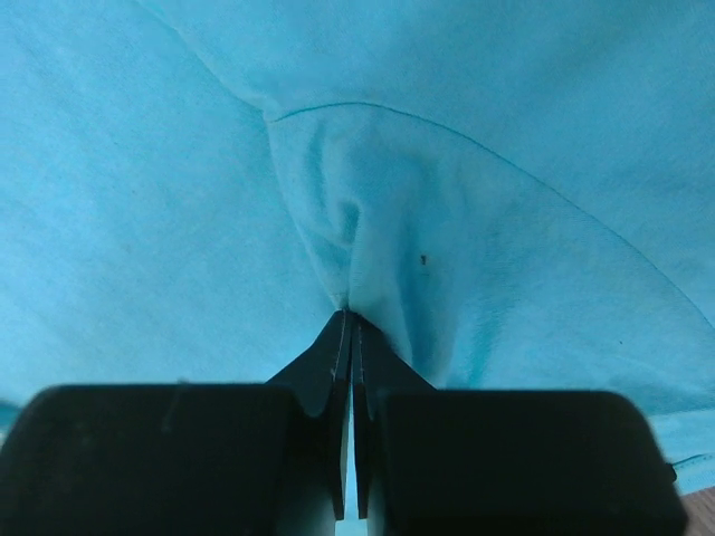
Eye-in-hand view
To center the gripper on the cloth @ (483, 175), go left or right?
Right for the cloth @ (483, 175).
